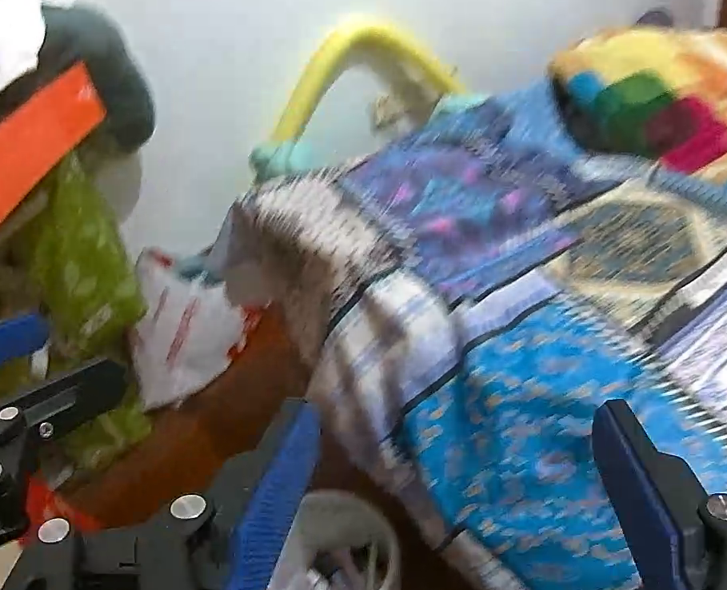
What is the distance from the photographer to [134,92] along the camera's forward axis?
81.6 centimetres

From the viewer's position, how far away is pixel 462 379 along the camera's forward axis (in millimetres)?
417

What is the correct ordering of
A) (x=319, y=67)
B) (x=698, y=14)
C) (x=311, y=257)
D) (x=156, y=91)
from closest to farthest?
1. (x=311, y=257)
2. (x=156, y=91)
3. (x=319, y=67)
4. (x=698, y=14)

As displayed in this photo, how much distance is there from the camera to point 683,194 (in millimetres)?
608

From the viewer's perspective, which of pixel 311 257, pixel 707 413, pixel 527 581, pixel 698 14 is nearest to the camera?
pixel 707 413

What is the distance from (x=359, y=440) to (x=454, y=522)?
0.456ft

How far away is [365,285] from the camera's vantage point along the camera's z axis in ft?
1.51

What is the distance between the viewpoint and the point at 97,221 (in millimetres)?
659

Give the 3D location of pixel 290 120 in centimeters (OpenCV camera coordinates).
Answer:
(-19.2, -43.1, 117.6)

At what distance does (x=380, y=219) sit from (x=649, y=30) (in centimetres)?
73.3

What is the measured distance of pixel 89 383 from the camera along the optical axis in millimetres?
139

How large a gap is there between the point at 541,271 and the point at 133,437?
34.44 inches

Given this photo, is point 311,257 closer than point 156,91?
Yes

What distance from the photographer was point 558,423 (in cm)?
36.2

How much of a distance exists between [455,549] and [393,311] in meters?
0.23

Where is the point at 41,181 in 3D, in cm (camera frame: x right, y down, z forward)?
(-43.3, -14.3, 53.9)

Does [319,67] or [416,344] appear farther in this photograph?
[319,67]

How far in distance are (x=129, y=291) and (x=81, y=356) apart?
134 mm

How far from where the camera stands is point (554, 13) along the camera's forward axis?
1.48m

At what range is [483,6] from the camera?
1315 mm

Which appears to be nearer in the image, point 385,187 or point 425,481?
point 425,481

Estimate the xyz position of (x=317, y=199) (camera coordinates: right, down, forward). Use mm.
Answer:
(-56, -113, 585)

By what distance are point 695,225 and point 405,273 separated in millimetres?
349
